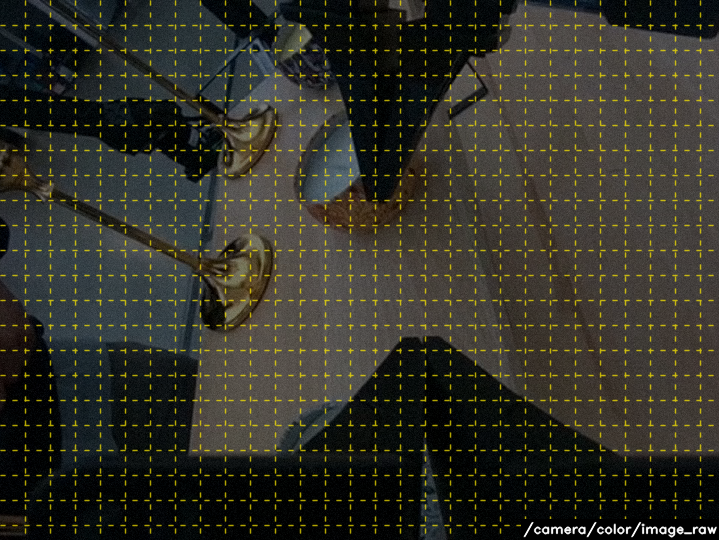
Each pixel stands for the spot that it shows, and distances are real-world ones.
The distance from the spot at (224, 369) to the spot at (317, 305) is 7.8 centimetres.
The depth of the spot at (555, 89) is 40.2 centimetres.
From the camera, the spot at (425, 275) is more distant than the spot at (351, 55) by 4.7 centimetres.
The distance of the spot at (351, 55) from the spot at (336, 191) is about 7.1 centimetres.
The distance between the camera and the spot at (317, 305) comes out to 25.2 centimetres.
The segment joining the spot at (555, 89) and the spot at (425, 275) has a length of 28.0 centimetres.
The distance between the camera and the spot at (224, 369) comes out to 28.5 centimetres.
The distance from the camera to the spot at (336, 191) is 22.4 centimetres.
